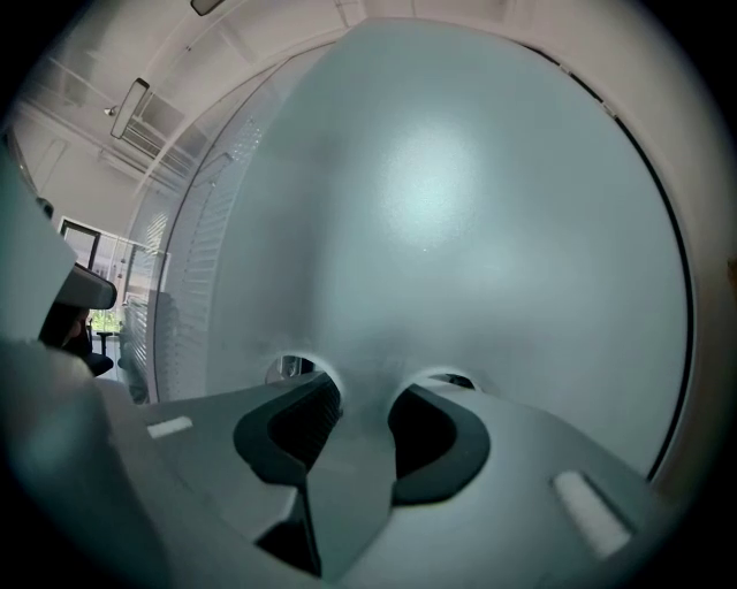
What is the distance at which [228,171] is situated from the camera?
0.878 feet
